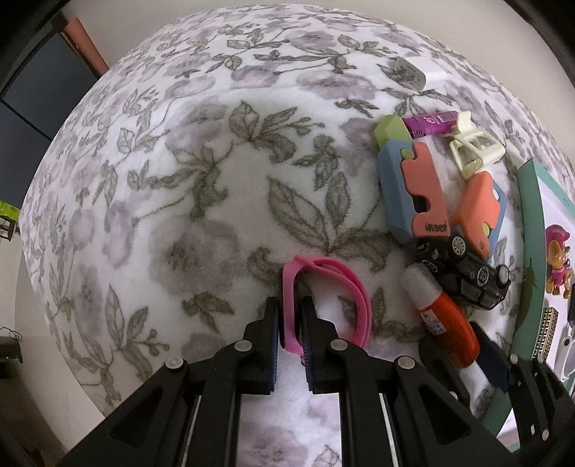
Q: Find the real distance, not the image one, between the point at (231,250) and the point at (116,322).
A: 11.9 centimeters.
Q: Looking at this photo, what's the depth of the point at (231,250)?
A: 13.5 centimeters.
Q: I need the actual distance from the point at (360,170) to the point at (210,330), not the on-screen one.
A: 14.4 centimeters.
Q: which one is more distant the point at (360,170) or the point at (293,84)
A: The point at (293,84).
